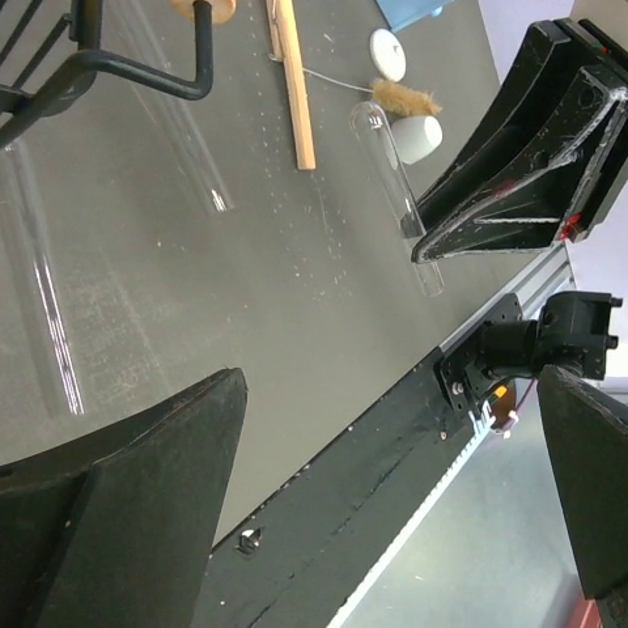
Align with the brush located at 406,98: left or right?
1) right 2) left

1

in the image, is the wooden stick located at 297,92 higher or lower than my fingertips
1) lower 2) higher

2

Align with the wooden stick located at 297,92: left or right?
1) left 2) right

1

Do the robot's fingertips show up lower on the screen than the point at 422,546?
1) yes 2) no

2

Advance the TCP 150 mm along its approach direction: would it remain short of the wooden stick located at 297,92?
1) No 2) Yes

2

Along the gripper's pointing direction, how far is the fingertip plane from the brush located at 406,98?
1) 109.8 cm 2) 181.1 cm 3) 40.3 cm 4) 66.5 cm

3

